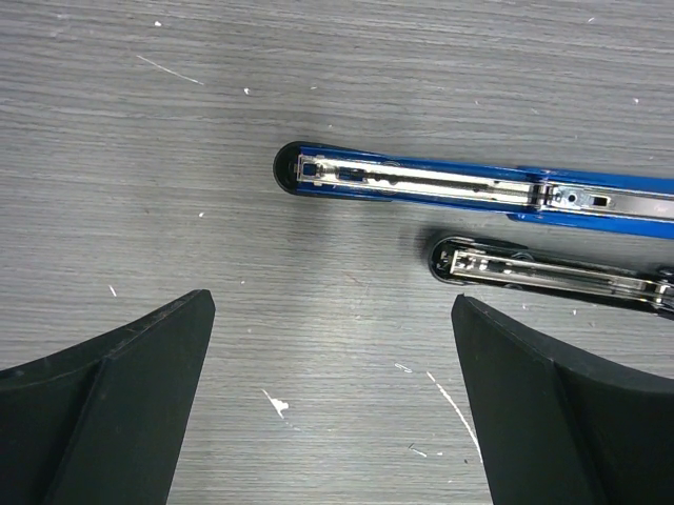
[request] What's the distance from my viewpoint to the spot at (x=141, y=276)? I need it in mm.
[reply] 239 millimeters.
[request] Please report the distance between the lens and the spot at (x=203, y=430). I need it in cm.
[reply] 26.0 centimeters.
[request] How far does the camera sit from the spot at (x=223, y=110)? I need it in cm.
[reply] 22.5 centimeters.
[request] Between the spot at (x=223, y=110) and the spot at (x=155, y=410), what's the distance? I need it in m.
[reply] 0.170 meters.
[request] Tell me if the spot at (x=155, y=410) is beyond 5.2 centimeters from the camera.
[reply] Yes.
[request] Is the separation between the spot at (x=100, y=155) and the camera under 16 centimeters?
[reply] No.
